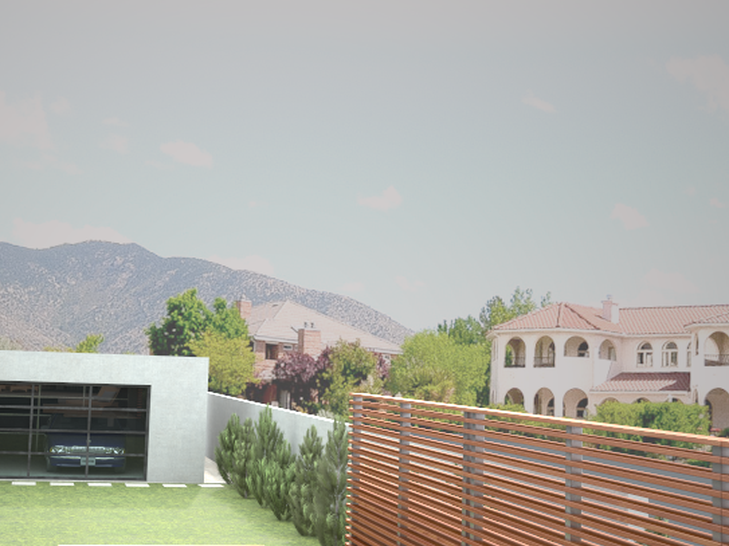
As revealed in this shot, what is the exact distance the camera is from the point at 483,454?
9.37 metres

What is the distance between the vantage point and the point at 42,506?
2090cm

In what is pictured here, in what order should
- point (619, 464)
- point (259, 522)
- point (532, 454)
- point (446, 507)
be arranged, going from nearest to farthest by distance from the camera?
point (532, 454) → point (446, 507) → point (259, 522) → point (619, 464)

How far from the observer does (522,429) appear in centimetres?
857

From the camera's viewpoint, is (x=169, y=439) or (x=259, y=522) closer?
(x=259, y=522)

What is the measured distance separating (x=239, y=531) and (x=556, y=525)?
11.5 meters

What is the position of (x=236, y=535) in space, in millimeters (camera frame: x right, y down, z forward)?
(-1972, 4050, 18265)

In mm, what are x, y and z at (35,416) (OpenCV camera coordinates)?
(-7186, 3150, 25541)

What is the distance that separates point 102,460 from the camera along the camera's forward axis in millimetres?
25871

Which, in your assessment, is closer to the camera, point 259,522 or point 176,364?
point 259,522

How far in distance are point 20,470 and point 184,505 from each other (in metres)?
5.29

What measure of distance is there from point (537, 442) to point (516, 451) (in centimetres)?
38

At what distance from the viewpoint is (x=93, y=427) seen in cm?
2587

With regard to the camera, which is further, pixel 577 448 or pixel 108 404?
pixel 108 404

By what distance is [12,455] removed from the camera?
25.4 meters

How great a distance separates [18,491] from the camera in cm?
2312

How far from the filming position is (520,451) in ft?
28.2

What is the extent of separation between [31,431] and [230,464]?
175 inches

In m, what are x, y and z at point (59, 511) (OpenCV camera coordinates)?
(-5.27, 4.13, 20.27)

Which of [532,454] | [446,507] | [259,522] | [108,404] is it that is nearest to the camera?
[532,454]

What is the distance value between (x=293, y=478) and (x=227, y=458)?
4928mm

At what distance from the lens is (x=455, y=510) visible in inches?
392

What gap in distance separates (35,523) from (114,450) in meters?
7.34
